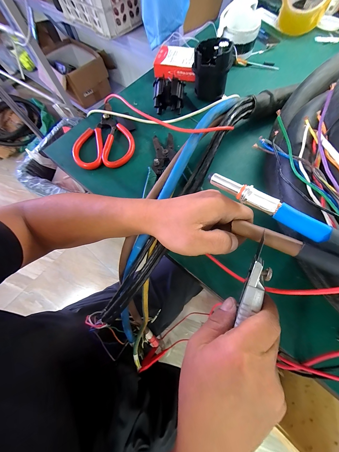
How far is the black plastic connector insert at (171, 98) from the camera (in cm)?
32.8
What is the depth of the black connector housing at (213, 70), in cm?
33.8
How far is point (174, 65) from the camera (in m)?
0.374
